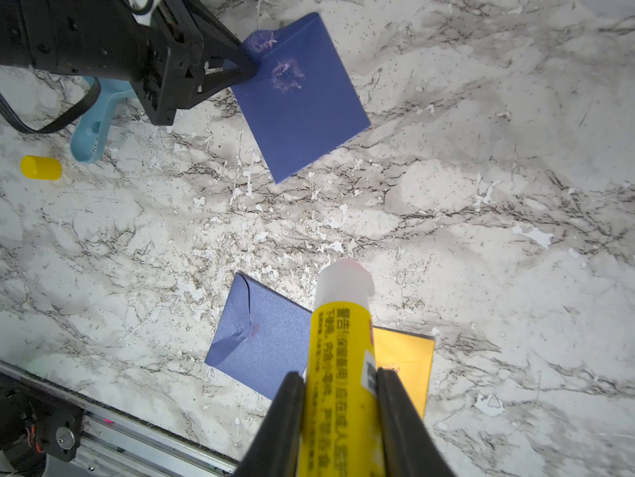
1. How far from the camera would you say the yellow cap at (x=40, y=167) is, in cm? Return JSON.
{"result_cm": 33.6}
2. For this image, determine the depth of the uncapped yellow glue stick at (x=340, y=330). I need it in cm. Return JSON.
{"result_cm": 8.2}
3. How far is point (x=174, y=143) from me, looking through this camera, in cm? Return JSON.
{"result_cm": 30.9}
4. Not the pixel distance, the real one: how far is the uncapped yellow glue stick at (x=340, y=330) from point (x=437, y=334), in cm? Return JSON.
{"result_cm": 21.1}
